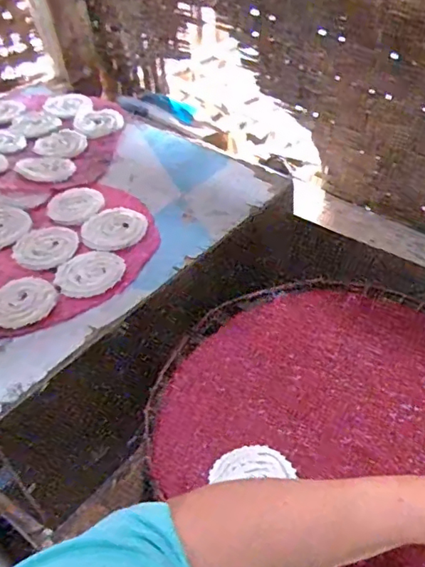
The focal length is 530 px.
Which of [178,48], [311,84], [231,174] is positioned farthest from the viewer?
[178,48]

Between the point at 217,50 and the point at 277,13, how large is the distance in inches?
24.61

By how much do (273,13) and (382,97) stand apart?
24.5 centimetres

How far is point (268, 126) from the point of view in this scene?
3.804 feet

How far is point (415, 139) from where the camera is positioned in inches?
32.97

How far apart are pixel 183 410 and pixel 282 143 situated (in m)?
0.77

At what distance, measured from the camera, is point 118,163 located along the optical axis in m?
0.86

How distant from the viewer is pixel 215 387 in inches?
22.07

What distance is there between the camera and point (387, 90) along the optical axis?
2.714 feet

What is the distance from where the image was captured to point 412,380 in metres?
0.55

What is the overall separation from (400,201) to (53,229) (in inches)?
23.18

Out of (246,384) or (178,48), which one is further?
(178,48)

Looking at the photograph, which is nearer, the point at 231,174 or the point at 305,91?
the point at 231,174

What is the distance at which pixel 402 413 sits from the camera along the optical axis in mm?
522

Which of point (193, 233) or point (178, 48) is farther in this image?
point (178, 48)

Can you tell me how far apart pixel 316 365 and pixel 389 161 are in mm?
485

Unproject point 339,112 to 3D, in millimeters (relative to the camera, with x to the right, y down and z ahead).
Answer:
(224, -295, 919)

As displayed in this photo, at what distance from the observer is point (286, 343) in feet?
1.96

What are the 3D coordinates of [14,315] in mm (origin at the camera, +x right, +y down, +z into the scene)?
(-215, 38, 612)

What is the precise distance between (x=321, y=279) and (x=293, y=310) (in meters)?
0.06

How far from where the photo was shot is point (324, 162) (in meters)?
1.02

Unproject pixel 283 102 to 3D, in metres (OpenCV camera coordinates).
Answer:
(0.139, -0.340, 1.018)

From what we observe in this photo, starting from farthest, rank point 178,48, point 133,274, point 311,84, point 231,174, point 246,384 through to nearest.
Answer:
point 178,48, point 311,84, point 231,174, point 133,274, point 246,384
